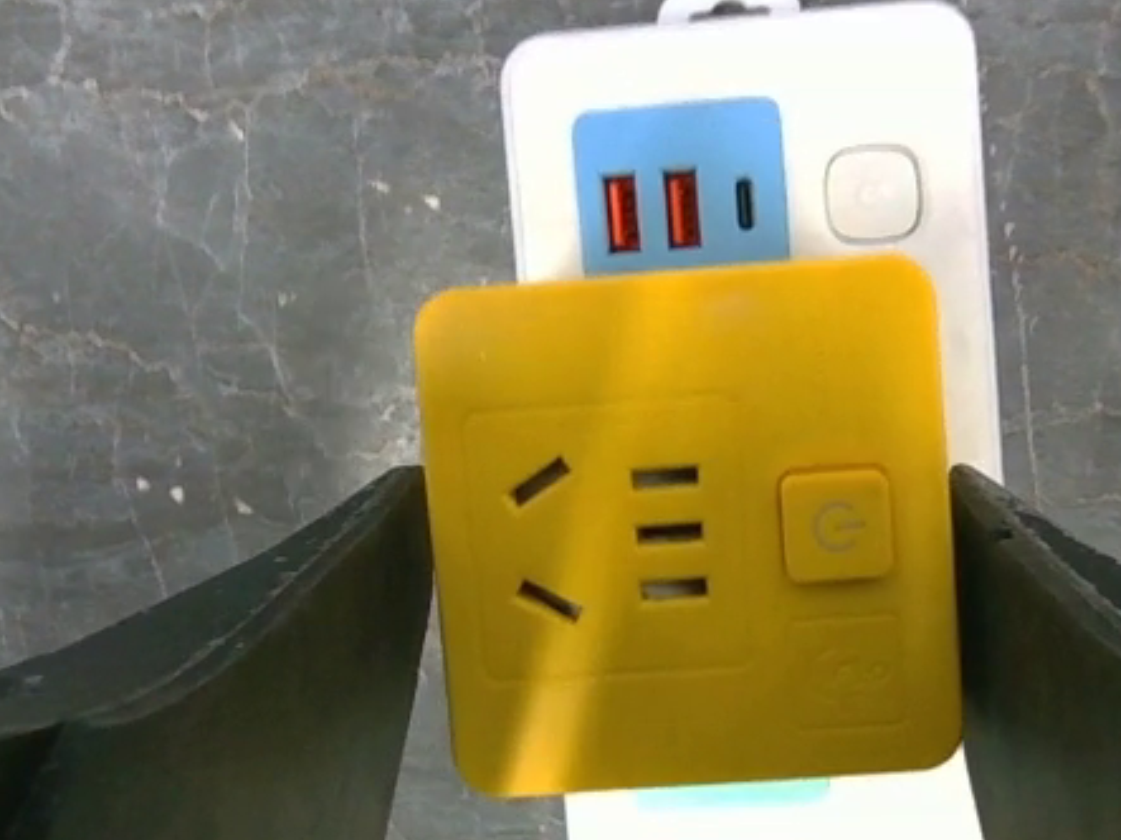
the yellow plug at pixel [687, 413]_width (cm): 5.8
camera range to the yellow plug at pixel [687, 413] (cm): 12.3
